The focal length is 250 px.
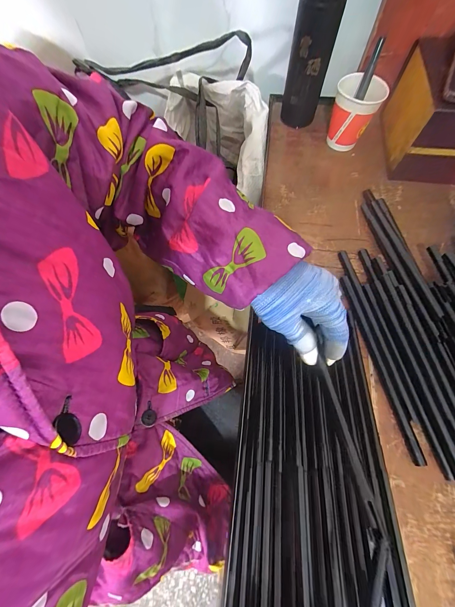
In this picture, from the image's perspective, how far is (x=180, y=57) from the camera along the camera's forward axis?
42.2 centimetres

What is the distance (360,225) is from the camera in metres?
0.39

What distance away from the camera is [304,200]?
16.19 inches

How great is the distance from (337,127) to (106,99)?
0.39 meters

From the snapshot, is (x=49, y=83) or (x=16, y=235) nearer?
(x=16, y=235)

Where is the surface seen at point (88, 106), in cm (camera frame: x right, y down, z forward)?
(-11.3, -16.0, 19.9)

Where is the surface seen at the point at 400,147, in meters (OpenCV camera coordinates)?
(0.287, -0.259, 0.407)

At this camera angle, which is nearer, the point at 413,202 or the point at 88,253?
the point at 88,253

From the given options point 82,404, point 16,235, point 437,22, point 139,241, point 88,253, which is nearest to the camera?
point 16,235

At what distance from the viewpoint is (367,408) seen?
288 millimetres

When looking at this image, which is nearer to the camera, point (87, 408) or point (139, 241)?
point (87, 408)

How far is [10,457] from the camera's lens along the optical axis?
12.5 cm

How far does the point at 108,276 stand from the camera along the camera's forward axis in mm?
213

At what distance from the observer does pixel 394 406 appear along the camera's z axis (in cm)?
29.4

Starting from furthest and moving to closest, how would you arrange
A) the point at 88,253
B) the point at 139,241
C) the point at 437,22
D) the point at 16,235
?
the point at 437,22 > the point at 139,241 > the point at 88,253 > the point at 16,235

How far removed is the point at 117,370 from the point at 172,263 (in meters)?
0.12

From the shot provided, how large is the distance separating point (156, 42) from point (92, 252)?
50.3 cm

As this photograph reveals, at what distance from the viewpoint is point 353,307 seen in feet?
1.10

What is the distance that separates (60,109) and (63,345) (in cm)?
16.9

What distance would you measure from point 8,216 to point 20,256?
0.02 metres

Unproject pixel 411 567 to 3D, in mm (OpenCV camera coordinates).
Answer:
(179, 257, 239)

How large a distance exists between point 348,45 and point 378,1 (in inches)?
3.08

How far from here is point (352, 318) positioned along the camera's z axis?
33.1cm
